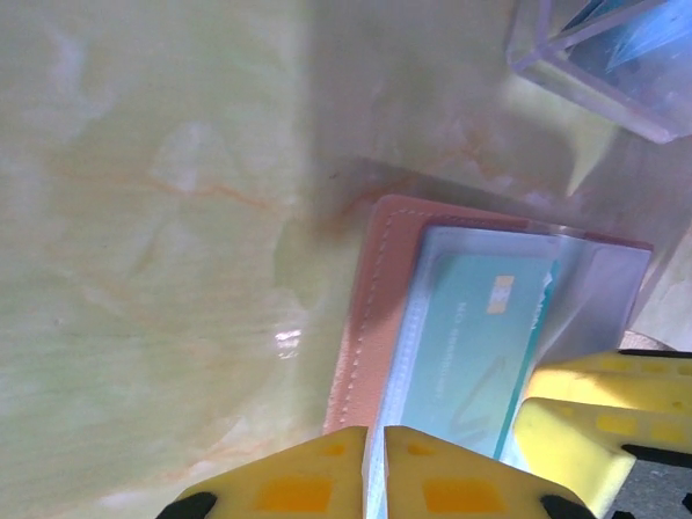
jaw tip to the teal credit card @ column 475, row 309 distance	4 cm
